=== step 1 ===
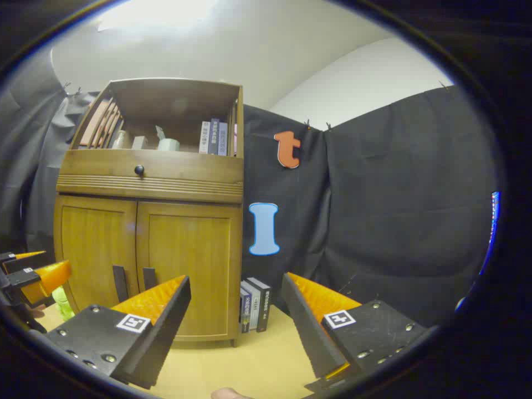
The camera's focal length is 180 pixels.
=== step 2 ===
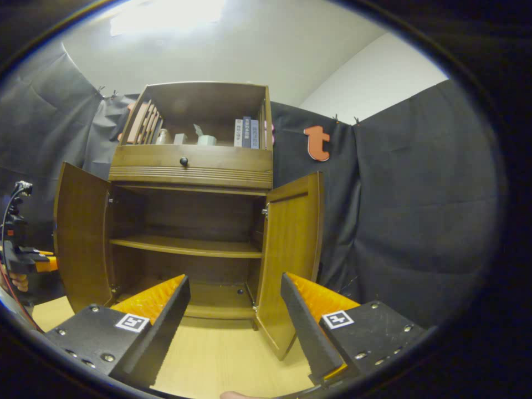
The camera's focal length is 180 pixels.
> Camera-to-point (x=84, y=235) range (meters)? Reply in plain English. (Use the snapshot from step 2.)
0.300 m, roughly.
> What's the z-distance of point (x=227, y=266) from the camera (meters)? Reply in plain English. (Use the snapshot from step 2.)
Looks like 0.866 m.
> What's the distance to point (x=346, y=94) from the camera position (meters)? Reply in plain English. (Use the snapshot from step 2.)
Point (x=346, y=94) sits about 1.478 m away.
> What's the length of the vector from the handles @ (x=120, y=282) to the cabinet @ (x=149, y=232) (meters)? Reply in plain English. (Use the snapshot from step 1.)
About 0.173 m.
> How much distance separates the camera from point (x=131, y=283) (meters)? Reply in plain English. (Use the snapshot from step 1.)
Estimated at 0.314 m.
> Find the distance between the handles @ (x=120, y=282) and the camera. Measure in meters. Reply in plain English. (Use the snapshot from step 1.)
Close to 0.275 m.
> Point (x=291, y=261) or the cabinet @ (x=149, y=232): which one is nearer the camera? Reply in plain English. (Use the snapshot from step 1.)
Closer: the cabinet @ (x=149, y=232)
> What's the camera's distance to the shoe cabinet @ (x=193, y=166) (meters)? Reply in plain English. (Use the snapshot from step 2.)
I'd say 0.524 m.
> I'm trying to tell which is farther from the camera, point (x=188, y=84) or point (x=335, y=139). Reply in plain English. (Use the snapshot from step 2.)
Point (x=335, y=139) is further away.
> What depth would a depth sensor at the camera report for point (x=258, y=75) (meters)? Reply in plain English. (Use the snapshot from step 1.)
1.873 m, roughly.
